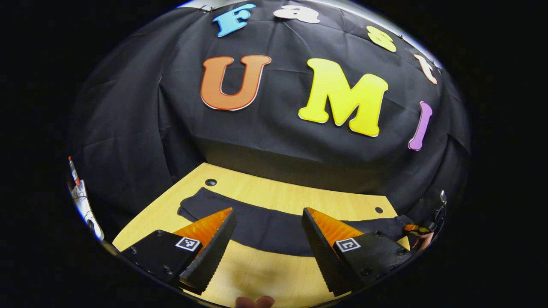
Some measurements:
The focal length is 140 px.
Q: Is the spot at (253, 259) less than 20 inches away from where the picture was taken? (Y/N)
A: Y
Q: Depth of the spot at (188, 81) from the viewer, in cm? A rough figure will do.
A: It's about 45 centimetres away.
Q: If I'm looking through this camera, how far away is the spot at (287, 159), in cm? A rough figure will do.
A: Somewhere near 55 centimetres.
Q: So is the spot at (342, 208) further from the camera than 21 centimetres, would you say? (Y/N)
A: Y
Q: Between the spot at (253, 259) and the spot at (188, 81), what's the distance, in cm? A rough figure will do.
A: roughly 81 centimetres
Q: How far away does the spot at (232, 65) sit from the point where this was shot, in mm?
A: Its depth is about 420 millimetres.
